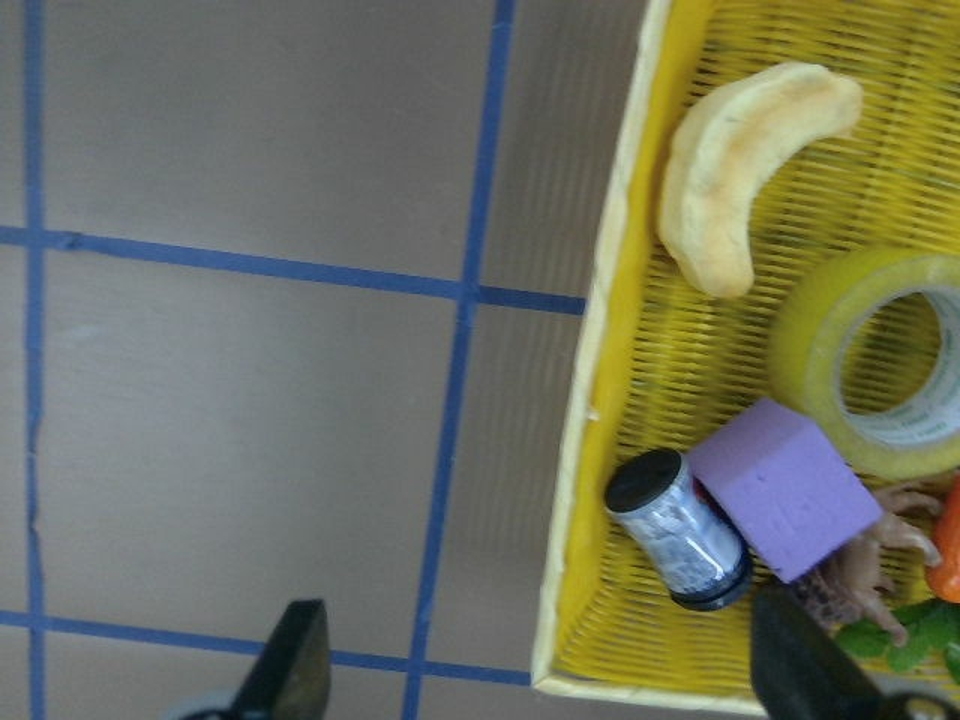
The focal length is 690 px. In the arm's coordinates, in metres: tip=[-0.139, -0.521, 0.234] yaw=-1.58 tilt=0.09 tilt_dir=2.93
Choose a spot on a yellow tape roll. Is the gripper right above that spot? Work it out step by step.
Yellow tape roll: pixel (905, 441)
Spot straight below the gripper: (512, 389)
Gap right in the image ~ 0.192 m
Gap up in the image ~ -0.016 m
Image right, in the arm's axes = (cos(yaw), sin(yaw)) = (cos(-1.58), sin(-1.58)) = (-0.009, -1.000)
Image up, in the arm's axes = (-sin(yaw), cos(yaw)) = (1.000, -0.009)
Move = gap right * image right + gap up * image up = 0.192 * (-0.009, -1.000) + (-0.016) * (1.000, -0.009) = (-0.018, -0.192) m
Target = tip + move = (-0.139, -0.521) + (-0.018, -0.192) = (-0.157, -0.713) m
Distance to move = sqrt((-0.018)**2 + (-0.192)**2) = 0.193 m
Lined up (within 0.02 m)? 0.193 >= 0.02, so no
